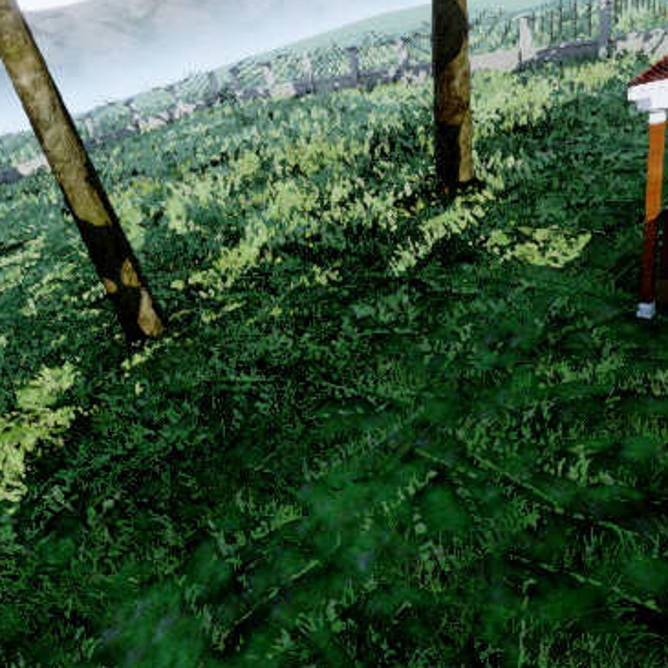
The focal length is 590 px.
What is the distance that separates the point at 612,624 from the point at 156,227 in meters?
16.4

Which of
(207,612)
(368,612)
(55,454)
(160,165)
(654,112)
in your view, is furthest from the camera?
(160,165)

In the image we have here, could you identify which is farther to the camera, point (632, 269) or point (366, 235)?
point (366, 235)

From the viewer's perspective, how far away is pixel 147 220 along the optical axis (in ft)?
61.6

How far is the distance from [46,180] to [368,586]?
29.4 metres

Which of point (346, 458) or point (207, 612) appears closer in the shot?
point (207, 612)

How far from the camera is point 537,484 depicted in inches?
247

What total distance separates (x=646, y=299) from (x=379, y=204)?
7737mm

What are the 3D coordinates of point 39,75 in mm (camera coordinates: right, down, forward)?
(-4883, -4254, 9807)

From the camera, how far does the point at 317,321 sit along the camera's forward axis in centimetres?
1061

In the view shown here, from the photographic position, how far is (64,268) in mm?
16901

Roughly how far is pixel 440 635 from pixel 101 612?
355 centimetres

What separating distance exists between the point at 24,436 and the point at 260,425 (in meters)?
4.33

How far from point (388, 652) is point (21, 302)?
13.5 m

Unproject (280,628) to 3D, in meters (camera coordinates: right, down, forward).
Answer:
(-0.51, 2.80, 5.45)

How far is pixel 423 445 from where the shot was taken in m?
7.20

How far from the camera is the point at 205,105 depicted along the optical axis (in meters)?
39.4

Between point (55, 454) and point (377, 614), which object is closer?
point (377, 614)

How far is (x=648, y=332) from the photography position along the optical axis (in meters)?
8.17

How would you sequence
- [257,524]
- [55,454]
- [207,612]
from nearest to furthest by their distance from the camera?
[207,612] < [257,524] < [55,454]

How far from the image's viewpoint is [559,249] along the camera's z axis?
10926 mm

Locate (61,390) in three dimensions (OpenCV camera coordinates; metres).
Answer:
(-4.84, 1.02, 10.31)

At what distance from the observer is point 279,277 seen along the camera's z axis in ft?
41.1
